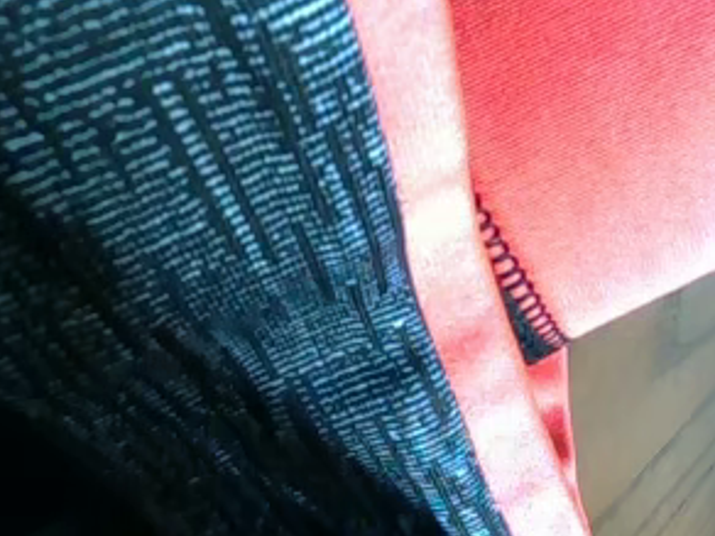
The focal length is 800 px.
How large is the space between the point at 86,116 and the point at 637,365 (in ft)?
0.70

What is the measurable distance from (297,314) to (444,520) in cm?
3.2

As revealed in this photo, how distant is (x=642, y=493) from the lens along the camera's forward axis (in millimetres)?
256

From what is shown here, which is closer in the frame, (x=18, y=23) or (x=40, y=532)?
(x=18, y=23)

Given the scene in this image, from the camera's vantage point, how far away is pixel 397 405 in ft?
0.28

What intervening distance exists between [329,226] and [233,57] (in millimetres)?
18

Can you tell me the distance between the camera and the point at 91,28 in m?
0.06

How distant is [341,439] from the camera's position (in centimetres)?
8.8

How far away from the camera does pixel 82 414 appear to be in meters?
0.08

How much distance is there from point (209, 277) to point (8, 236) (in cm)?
1.8

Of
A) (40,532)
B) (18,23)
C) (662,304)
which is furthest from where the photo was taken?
(662,304)

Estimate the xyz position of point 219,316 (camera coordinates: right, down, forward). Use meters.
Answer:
(-0.014, 0.005, 0.080)

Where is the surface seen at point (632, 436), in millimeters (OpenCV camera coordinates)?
(88, 54, 249)

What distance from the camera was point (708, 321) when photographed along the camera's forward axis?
27.4 centimetres

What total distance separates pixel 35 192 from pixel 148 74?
0.01m

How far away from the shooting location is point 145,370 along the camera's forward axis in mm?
81

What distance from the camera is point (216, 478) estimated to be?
0.09 m

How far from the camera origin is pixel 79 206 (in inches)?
2.78

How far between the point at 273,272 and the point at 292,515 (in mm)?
31

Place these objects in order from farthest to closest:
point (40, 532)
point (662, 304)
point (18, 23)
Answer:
point (662, 304)
point (40, 532)
point (18, 23)

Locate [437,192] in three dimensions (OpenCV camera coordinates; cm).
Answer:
(0.8, -0.7, 7.7)
